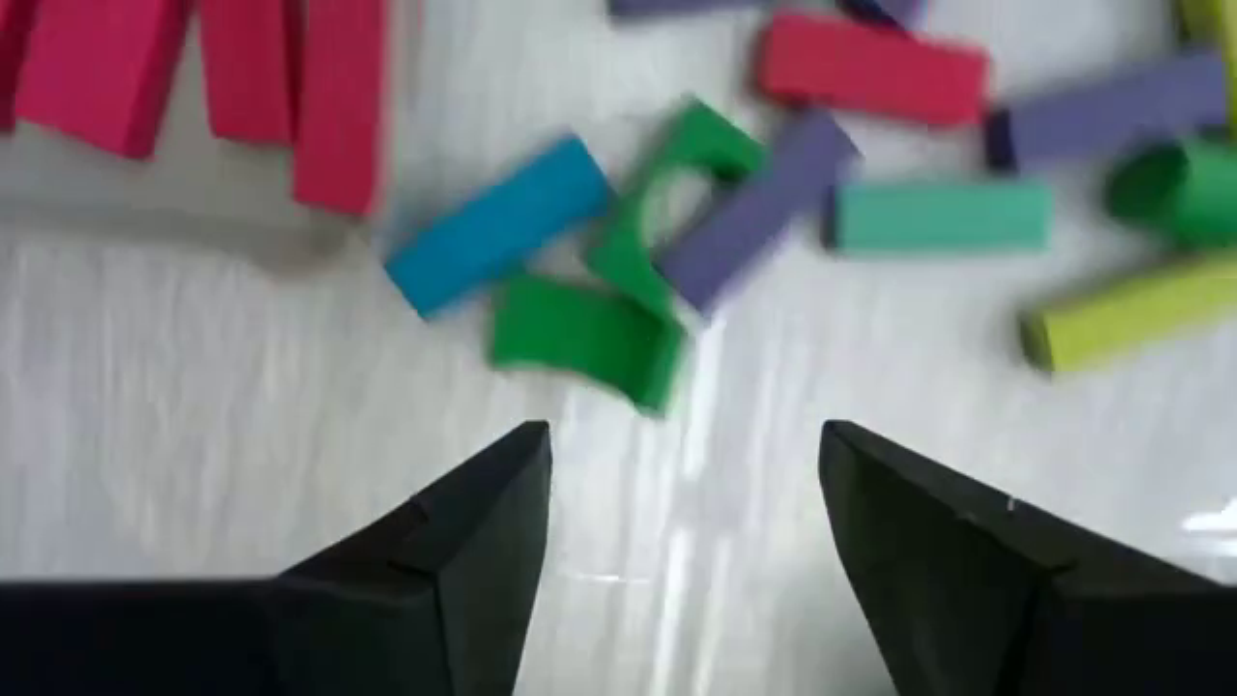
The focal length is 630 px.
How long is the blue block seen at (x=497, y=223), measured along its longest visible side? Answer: 8 cm.
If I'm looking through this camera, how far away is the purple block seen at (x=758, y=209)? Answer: 21 cm.
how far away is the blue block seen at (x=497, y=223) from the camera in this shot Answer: 20 cm.
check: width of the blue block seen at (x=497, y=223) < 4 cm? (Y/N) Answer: Y.
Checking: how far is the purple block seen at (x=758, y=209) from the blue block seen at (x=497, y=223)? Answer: 9 cm.
